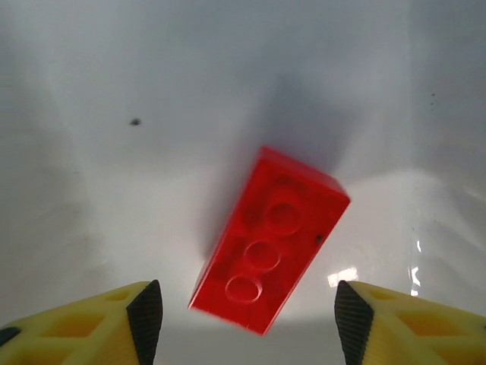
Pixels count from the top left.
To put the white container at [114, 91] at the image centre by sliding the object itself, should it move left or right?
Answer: right
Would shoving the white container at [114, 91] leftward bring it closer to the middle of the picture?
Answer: no
